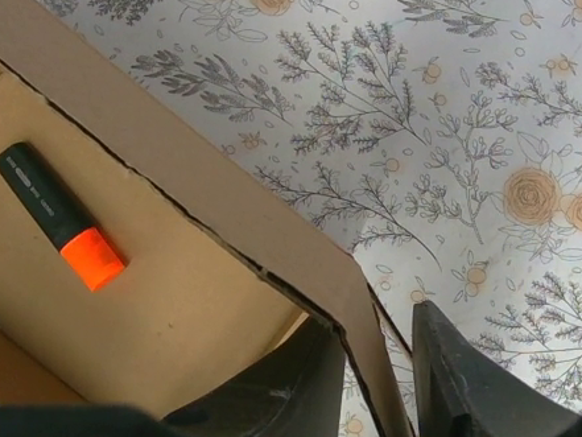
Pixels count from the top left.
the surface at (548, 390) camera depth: 0.365m.
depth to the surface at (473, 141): 0.376m.
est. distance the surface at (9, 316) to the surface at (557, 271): 0.367m.
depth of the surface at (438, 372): 0.090m.
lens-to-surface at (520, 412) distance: 0.070m.
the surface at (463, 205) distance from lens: 0.375m.
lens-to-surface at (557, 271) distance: 0.366m.
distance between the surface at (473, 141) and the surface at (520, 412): 0.329m.
